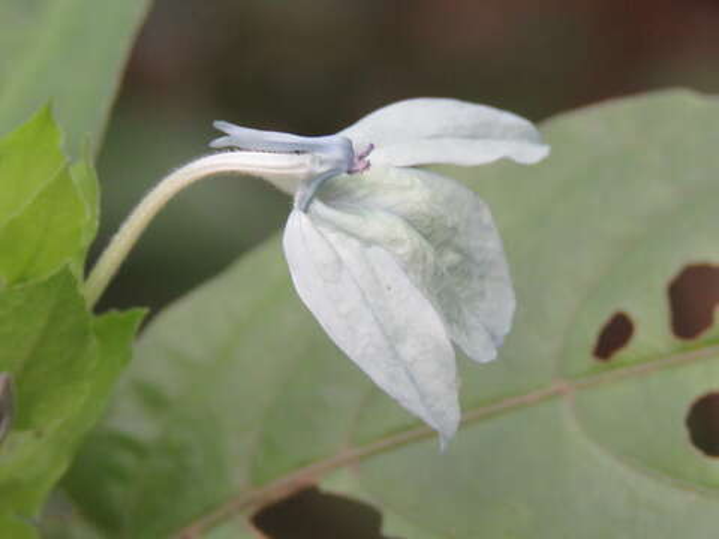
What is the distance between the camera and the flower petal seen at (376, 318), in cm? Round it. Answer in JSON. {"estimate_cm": 13}
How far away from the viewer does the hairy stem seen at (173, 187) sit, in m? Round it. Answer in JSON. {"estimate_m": 0.14}
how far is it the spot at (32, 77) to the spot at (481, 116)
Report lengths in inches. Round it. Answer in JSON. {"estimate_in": 2}
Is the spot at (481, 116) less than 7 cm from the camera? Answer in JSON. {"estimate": false}
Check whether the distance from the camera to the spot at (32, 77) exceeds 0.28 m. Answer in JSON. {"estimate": false}
